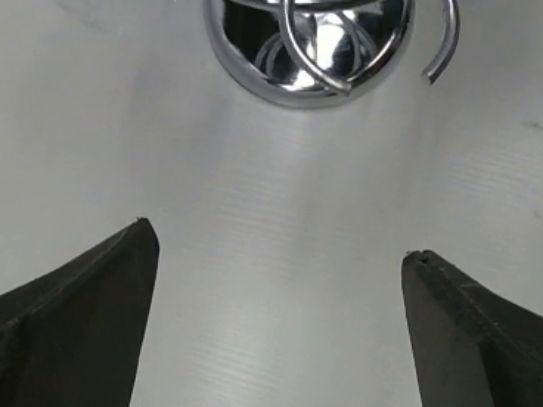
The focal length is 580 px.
Question: What's the depth of the point at (317, 272) in this frame?
Answer: 39cm

Question: Quick one: depth of the point at (19, 403)?
Answer: 9cm

Question: What's the range from the camera to the point at (452, 193)?
Answer: 39cm

Question: Which object, the point at (158, 286) or the point at (92, 275), has more distance to the camera?
Answer: The point at (158, 286)

Question: Estimate how far from the lens the point at (198, 19) is.
Answer: 41cm

Question: Let me know the depth of the point at (313, 227).
Answer: 40cm

